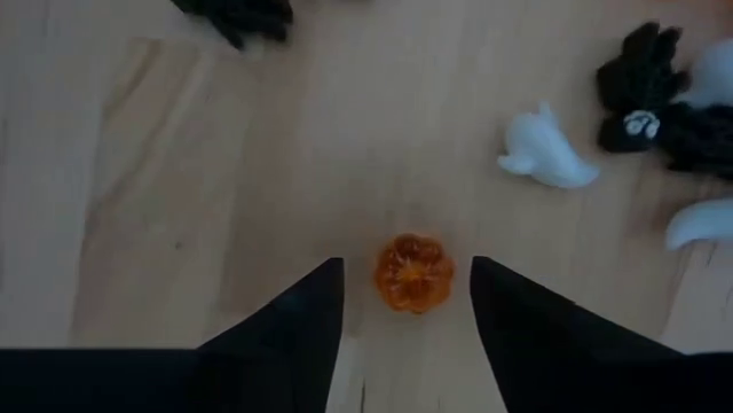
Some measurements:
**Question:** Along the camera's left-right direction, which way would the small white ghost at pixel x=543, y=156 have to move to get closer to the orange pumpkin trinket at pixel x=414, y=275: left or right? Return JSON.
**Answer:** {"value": "left"}

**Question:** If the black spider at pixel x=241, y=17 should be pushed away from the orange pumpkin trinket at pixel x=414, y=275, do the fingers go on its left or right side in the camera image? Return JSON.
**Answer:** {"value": "right"}

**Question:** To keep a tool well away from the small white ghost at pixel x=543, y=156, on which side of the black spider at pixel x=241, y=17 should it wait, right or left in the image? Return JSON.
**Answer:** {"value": "left"}

